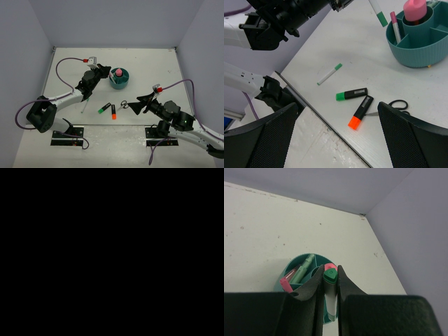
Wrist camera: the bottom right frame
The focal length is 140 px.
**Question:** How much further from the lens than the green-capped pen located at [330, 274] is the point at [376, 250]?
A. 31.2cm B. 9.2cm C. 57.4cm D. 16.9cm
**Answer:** C.

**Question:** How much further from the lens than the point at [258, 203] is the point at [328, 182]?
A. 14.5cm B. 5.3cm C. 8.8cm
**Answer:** A.

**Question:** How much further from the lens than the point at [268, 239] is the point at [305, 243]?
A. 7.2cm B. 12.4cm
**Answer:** A.

